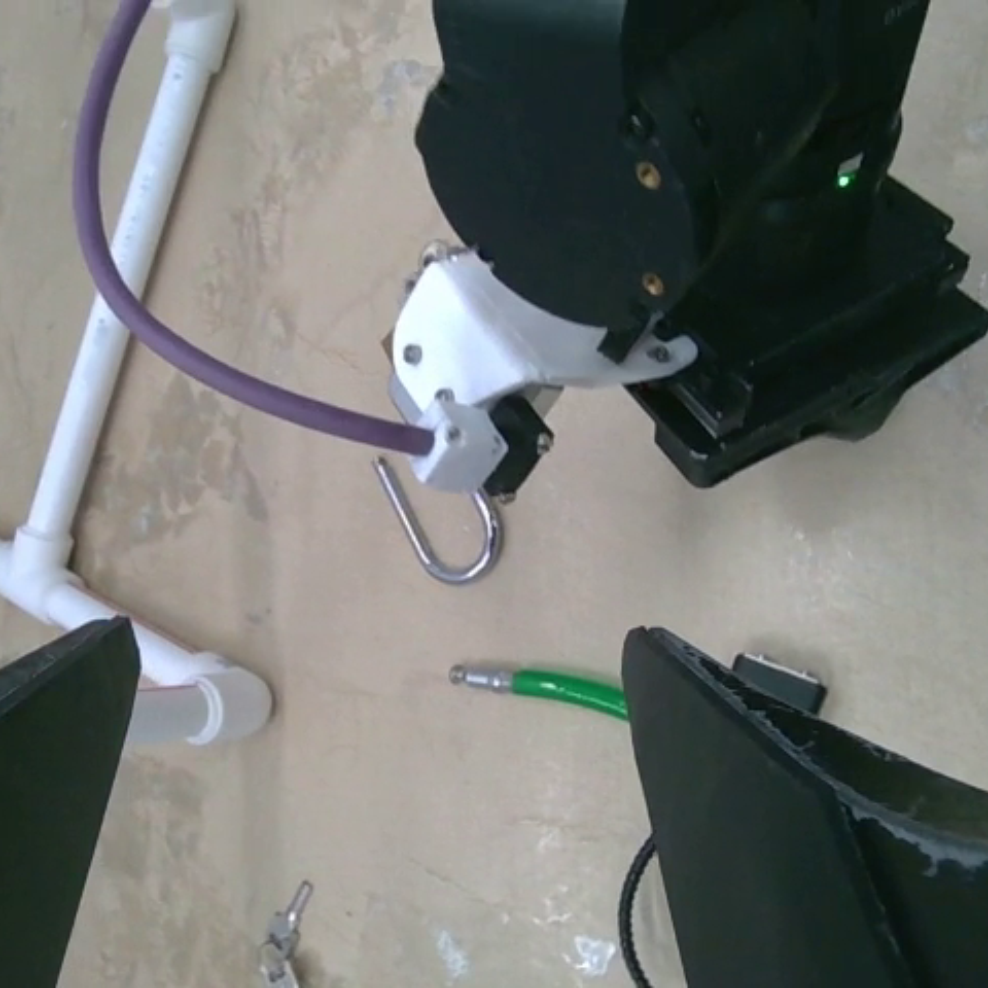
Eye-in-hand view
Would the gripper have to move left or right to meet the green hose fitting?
right
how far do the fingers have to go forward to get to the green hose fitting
0.115 metres
